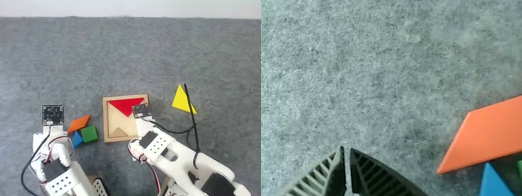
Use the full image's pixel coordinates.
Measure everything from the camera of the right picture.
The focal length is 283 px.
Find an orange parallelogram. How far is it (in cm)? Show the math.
Pixel: (509, 125)
Edges: (496, 103), (512, 154)
Apparent size = sqrt((512 - 496)^2 + (154 - 103)^2) = 53 px
Actual size: about 2.5 cm
Depth = focal length * actual size / apparent size = 283 * 2.5 / 53 = 13.3 cm
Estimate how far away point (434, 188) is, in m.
0.149
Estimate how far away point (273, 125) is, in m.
0.189
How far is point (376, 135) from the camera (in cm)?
16.6
